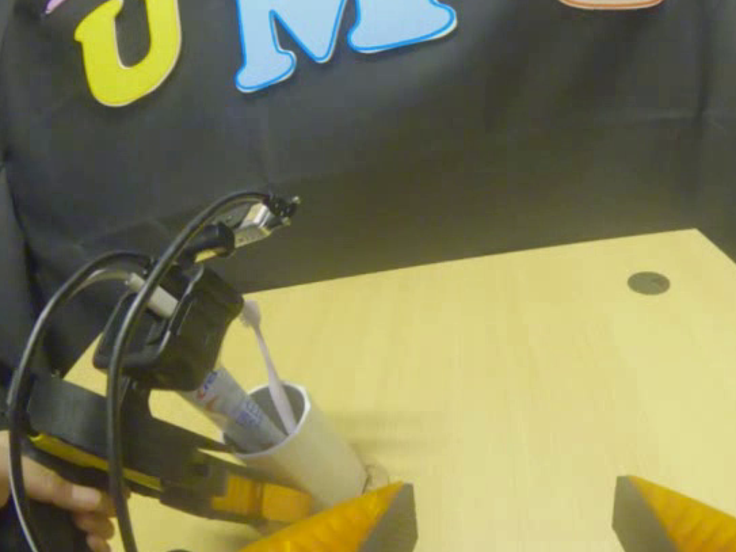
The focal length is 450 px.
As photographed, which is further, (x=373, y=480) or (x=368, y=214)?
(x=368, y=214)

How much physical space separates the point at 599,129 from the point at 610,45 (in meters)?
0.135

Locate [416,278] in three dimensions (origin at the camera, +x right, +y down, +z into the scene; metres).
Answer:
(0.069, 0.004, 0.620)

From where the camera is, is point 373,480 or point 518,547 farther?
point 373,480

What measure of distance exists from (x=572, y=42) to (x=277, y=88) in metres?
0.417

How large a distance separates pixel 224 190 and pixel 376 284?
327 mm

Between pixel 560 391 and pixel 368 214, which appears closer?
pixel 560 391

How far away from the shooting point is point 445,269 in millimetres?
624

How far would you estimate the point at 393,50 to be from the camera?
0.511 meters

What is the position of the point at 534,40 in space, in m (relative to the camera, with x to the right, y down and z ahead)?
(0.180, -0.343, 0.446)

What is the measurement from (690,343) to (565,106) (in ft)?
1.210

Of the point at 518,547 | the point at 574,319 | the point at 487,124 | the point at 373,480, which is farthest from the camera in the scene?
the point at 487,124

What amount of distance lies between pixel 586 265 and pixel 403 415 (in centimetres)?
33.9

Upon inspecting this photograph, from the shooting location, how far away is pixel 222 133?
660mm

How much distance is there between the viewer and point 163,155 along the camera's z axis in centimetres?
70.8

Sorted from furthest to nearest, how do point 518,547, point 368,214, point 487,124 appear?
point 368,214 → point 487,124 → point 518,547

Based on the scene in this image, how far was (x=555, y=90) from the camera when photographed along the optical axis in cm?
47.5

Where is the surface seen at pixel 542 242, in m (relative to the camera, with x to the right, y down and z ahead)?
(0.252, -0.059, 0.595)

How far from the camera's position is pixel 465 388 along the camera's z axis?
0.385 metres

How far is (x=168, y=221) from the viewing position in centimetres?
76.9

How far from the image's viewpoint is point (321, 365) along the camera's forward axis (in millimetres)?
486

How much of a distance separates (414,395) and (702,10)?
0.641m

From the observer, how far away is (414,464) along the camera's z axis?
1.046 feet
